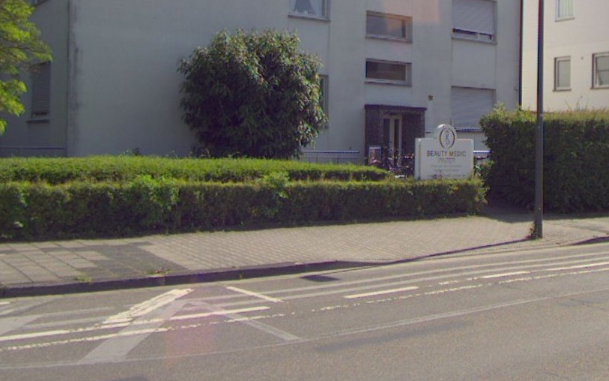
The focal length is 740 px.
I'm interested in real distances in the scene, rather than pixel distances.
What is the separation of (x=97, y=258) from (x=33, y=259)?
30.1 inches

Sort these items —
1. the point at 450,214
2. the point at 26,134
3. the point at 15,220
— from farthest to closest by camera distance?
the point at 26,134
the point at 450,214
the point at 15,220

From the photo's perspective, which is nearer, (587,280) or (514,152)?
(587,280)

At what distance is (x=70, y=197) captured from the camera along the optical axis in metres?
11.4

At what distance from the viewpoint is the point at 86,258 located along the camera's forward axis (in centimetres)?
972

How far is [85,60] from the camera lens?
1715 cm

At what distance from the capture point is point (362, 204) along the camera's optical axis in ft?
47.3

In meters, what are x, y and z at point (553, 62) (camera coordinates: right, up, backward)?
(11.21, 5.53, -32.50)

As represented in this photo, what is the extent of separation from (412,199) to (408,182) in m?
0.36

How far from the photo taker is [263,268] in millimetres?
9642

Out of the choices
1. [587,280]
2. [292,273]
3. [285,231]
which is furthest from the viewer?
[285,231]

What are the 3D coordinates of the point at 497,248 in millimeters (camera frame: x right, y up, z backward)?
(3225, -918, -12244)

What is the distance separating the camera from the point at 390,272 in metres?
9.77

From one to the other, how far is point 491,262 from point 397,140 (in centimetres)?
1257

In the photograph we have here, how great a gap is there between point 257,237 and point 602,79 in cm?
2325

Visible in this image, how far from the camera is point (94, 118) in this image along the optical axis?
1737 cm

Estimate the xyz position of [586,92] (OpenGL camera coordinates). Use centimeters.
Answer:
(1211, 402, -3091)

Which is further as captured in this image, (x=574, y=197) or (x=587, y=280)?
(x=574, y=197)

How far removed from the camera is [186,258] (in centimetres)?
993

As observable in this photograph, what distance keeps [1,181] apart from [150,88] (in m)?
7.56

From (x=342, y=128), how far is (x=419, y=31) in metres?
4.18

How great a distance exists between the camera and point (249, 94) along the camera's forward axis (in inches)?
673

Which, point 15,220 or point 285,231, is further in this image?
point 285,231
